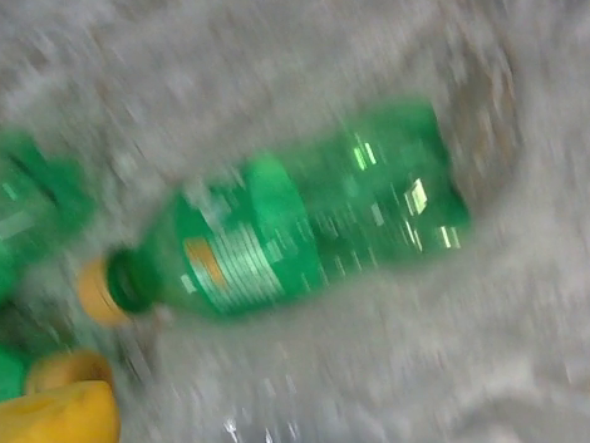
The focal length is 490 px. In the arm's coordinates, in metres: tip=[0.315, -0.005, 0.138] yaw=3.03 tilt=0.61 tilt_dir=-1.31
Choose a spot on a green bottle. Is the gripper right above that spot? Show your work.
Green bottle: at (306, 216)
Where the gripper would land: (430, 333)
Offset right in the picture ≈ -0.032 m
Offset up in the picture ≈ 0.045 m
Picture right, in the arm's axes = (cos(yaw), sin(yaw)) = (cos(3.03), sin(3.03)) = (-0.994, 0.111)
Picture up, in the arm's axes = (-sin(yaw), cos(yaw)) = (-0.111, -0.994)
Move = offset right × picture right + offset up × picture up = -0.032 × (-0.994, 0.111) + 0.045 × (-0.111, -0.994) = (0.027, -0.048) m
Target = tip + move = (0.315, -0.005) + (0.027, -0.048) = (0.342, -0.053) m
Distance to move = √(0.027² + (-0.048)²) = 0.055 m
Lined up (within 0.02 m)? 0.055 ≥ 0.02, so no
